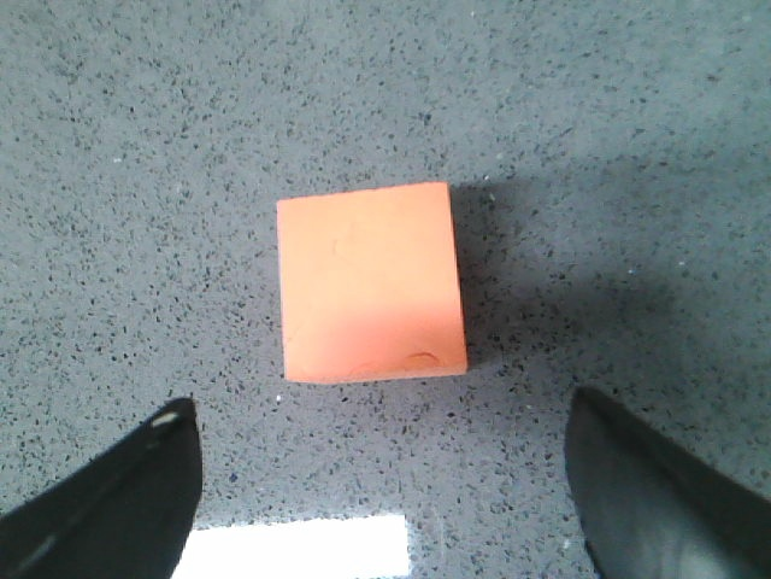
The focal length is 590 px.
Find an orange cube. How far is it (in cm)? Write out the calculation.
Position in the image: (370, 290)
Edges: (363, 191), (377, 378)
Size in pixels = √((377 - 363)² + (378 - 191)²) = 188 px
Physical size ≈ 6.4 cm
Depth = focal length × physical size / size in pixels = 590 × 6.4 / 188 = 20.1 cm
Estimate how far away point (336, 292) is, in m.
0.198
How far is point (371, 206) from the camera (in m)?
0.202
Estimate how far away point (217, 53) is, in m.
0.290
